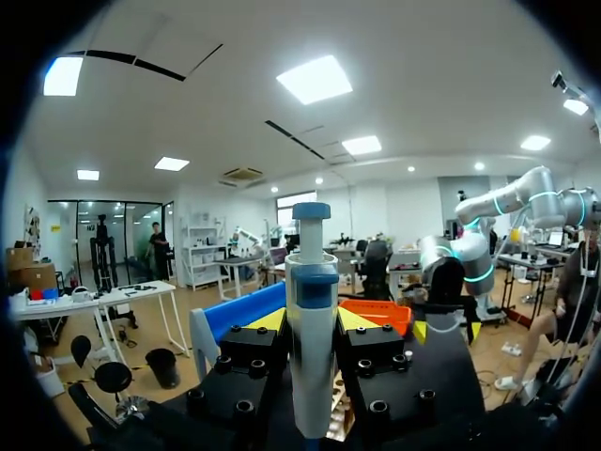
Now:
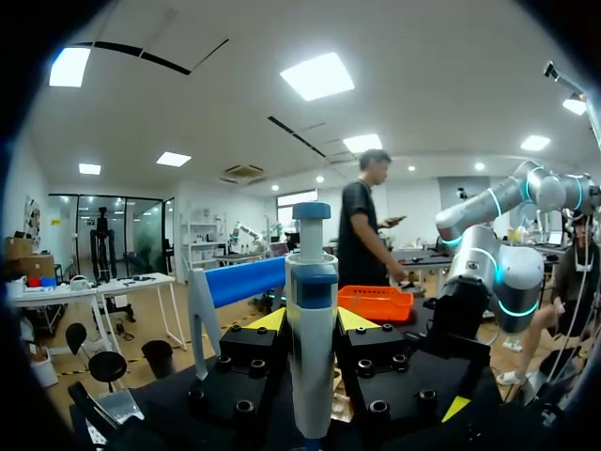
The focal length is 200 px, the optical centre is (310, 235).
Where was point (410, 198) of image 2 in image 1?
[410, 199]
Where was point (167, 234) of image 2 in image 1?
[167, 237]
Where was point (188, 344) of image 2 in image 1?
[190, 350]
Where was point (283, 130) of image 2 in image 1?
[281, 133]
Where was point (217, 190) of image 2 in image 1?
[216, 193]
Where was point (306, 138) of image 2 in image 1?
[305, 141]
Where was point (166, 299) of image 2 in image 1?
[168, 306]
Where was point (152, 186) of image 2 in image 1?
[151, 190]
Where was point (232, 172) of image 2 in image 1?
[231, 175]
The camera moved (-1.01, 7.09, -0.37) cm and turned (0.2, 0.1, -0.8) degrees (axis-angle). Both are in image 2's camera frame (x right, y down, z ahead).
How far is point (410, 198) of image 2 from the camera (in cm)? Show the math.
Match in image 1: (410, 199)
Lens distortion: too large to triangulate
Depth ~ 494.9 cm
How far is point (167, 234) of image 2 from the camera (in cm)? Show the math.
Match in image 1: (167, 237)
Lens distortion: too large to triangulate
Depth ~ 487.2 cm
